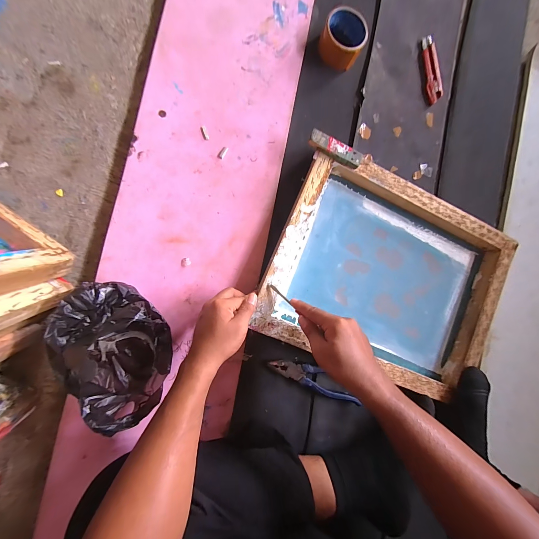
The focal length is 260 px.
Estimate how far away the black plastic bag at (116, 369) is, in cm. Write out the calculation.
Opposite edges: (108, 282), (108, 437)
Real size across the view ≈ 23.2 cm
Size in the image = 437 - 282 = 155 px
Depth = focal length * real size / size in the image = 260 * 23.2 / 155 = 38.9 cm
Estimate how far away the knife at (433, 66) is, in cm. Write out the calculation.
Opposite edges: (425, 36), (435, 103)
Real size across the view ≈ 14.8 cm
Size in the image = sqrt((435 - 425)^2 + (103 - 36)^2) = 68 px
Depth = focal length * real size / size in the image = 260 * 14.8 / 68 = 56.6 cm
